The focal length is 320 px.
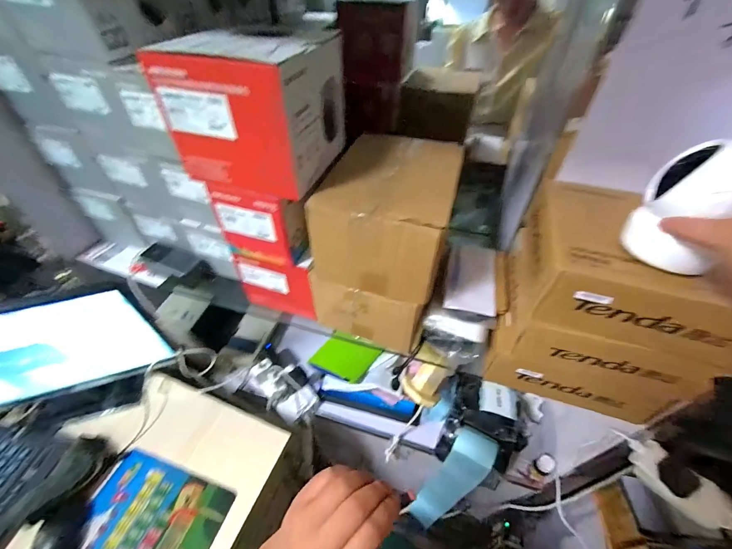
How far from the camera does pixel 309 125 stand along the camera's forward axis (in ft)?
1.236

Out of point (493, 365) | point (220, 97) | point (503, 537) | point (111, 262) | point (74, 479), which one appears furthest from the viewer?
point (503, 537)

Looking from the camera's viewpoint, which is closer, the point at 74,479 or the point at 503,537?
the point at 74,479

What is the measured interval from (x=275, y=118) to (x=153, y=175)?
1.191 feet

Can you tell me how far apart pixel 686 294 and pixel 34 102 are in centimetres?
93.3

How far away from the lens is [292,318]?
103.0cm

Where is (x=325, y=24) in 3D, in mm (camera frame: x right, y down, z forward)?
(-90, -558, 703)

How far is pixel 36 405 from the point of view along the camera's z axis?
2.184ft

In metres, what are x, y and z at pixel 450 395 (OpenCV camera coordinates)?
(0.222, 0.316, 0.825)

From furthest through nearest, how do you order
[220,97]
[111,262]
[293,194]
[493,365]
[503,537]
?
[503,537]
[111,262]
[493,365]
[293,194]
[220,97]

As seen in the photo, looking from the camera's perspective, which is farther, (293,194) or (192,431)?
(192,431)

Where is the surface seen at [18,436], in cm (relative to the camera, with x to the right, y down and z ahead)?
(-67.1, 31.4, 61.0)

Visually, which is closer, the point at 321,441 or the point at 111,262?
the point at 111,262

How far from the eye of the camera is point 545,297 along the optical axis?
0.361 meters

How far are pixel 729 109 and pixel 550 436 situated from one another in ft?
2.301

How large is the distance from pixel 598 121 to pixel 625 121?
1.07 inches

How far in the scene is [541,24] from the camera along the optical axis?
1.043m

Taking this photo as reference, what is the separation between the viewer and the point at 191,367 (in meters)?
0.743

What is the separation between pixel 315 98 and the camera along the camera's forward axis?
378mm

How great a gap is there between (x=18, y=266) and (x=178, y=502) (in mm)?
851

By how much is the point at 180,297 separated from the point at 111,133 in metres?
0.453

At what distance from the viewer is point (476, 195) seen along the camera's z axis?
83.4cm

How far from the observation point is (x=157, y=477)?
23.79 inches
